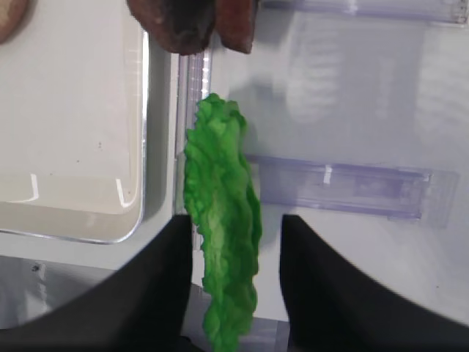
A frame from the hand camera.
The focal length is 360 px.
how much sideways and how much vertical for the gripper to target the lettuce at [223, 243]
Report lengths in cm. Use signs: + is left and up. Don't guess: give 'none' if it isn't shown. 0.5, -2.7
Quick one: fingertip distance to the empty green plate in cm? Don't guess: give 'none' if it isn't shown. none
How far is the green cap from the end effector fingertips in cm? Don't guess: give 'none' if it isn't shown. none
